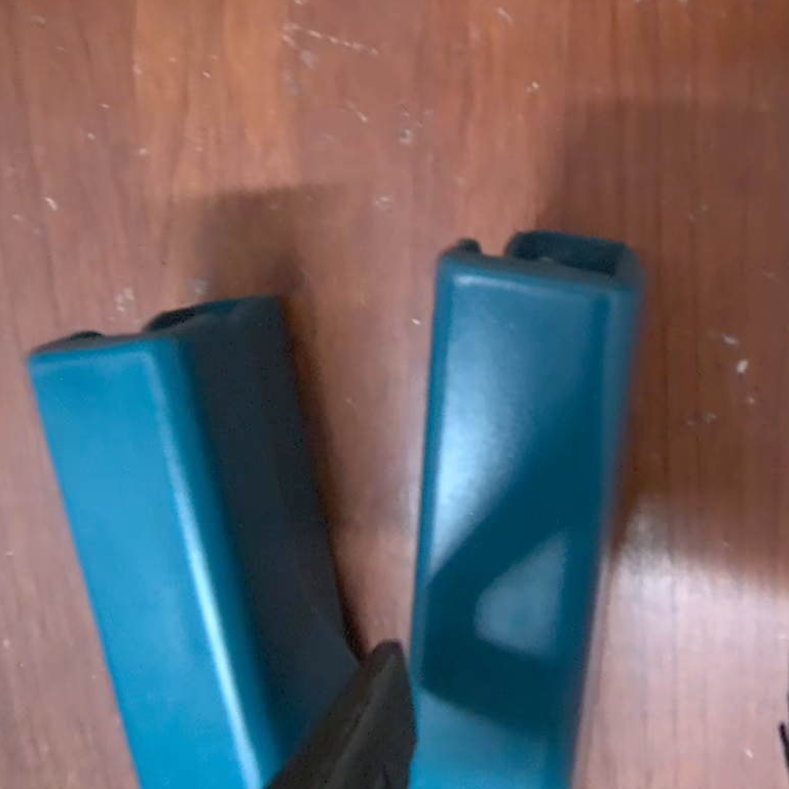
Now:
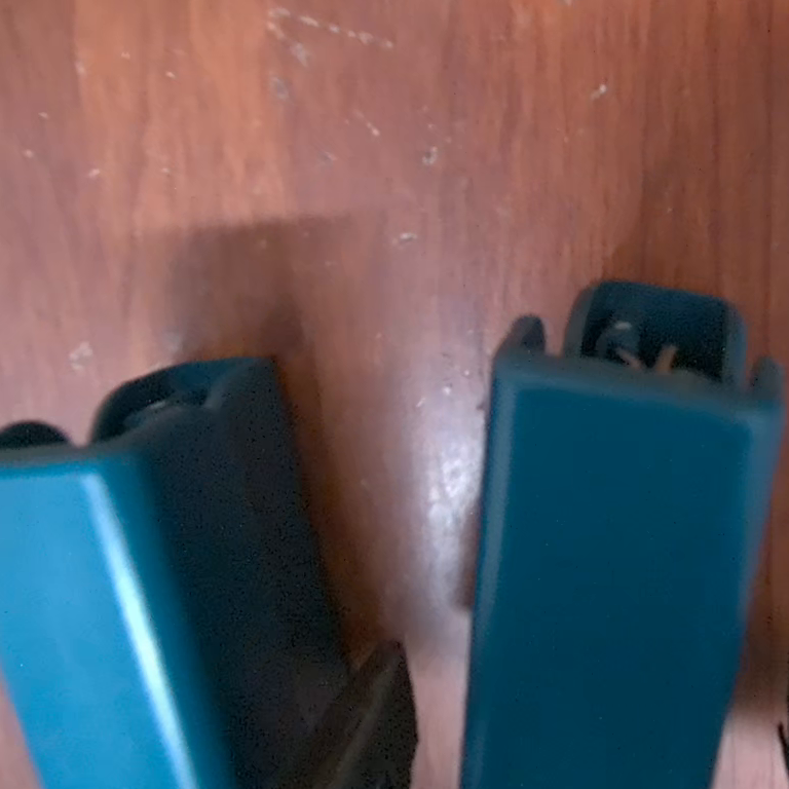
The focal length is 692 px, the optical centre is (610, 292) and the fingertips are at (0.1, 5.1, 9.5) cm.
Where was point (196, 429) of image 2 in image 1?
[223, 333]
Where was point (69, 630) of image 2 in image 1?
[127, 496]
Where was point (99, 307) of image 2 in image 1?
[141, 258]
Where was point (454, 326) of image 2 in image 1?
[422, 270]
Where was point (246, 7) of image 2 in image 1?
[267, 23]
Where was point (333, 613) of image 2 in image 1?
[321, 509]
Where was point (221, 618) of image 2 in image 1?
[237, 484]
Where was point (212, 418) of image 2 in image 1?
[235, 327]
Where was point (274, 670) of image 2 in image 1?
[278, 539]
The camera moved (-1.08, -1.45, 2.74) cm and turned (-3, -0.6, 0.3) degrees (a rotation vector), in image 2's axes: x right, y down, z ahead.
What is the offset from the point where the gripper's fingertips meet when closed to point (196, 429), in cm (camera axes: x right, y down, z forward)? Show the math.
Match in image 1: (223, 333)
Lens distortion: small
Without the rotation = (223, 333) rotated by (3, 0.6, -0.3) degrees = (233, 299)
Shift in y = 299 - 429 = -130 px
Pixels from centre = 299 - 292 = 7 px
Depth = (focal length * move down - pixels from centre * move ahead) / shift = (692 * (-1.45) - 7 * 2.74) / (-130) = (-1003.4 - 19.18) / (-130) = -1022.58 / (-130) = 7.9 cm
Right of the camera = (x - centre x) * depth / focal length = (196 - 610) * 7.9 / 692 = -4.7 cm
Down from the camera = (y - centre y) * depth / focal length = (429 - 292) * 7.9 / 692 = 1.6 cm
From the fingertips = (right, down, depth) - fingertips = (-4.7, 1.6, 7.9) - (0.1, 5.1, 9.5) = (-4.8, -3.5, -1.6) cm
Between the fingers? no
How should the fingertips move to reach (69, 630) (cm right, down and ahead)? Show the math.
Match in image 1: (127, 496)
Lens distortion: small
Without the rotation = (127, 496) rotated by (3, 0.6, -0.3) degrees = (145, 458)
Shift in y = 458 - 630 = -172 px
Pixels from centre = 458 - 292 = 166 px
Depth = (focal length * move down - pixels from centre * move ahead) / shift = (692 * (-1.45) - 166 * 2.74) / (-172) = (-1003.4 - 454.84) / (-172) = -1458.24 / (-172) = 8.5 cm
Right of the camera ~ -6.7 cm
Down from the camera ~ 3.9 cm
From the fingertips = (right, down, depth) - fingertips = (-6.7, 3.9, 8.5) - (0.1, 5.1, 9.5) = (-6.8, -1.2, -1.0) cm
Between the fingers? no
